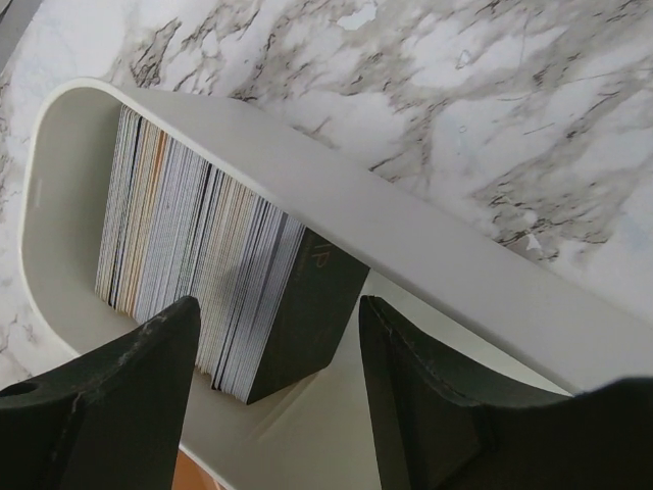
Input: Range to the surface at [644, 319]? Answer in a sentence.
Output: The surface at [644, 319] lies at roughly 6.2 in from the camera.
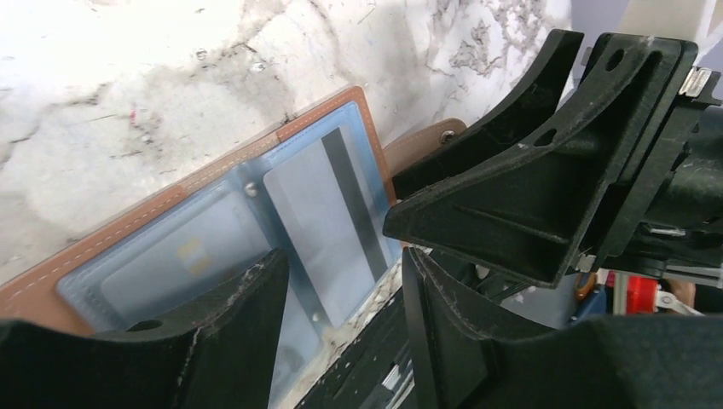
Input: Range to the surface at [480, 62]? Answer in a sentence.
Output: The surface at [480, 62] lies at roughly 11.6 in from the camera.
